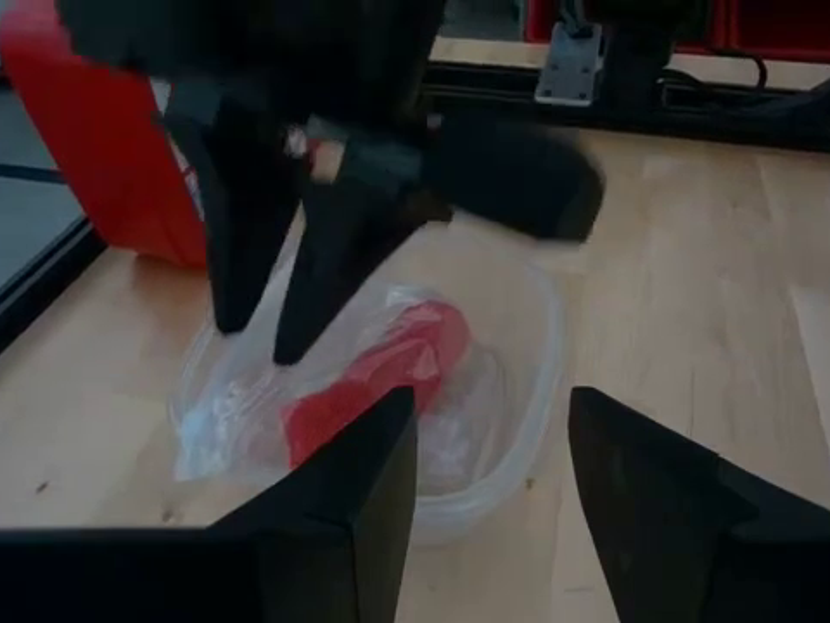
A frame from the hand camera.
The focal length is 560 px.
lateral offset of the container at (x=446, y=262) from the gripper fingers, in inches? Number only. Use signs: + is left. 0.4
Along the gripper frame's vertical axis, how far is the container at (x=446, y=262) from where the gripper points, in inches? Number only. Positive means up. -1.6
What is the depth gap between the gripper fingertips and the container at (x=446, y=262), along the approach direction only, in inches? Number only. 11.0
